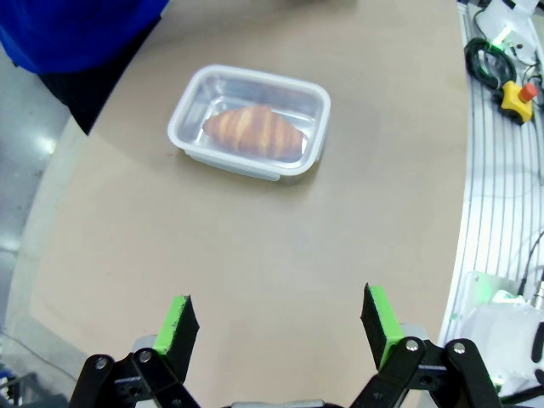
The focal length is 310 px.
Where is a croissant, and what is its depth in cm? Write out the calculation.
Location: (256, 131)
Edges: (206, 120), (302, 139)
Apparent size = √((302 − 206)² + (139 − 120)²) = 98 px
True size ≈ 13.5 cm
Depth = focal length × true size ÷ apparent size = 310 × 13.5 ÷ 98 = 42.7 cm
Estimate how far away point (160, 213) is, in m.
0.406
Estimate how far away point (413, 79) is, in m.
0.450
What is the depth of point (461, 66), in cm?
45.8
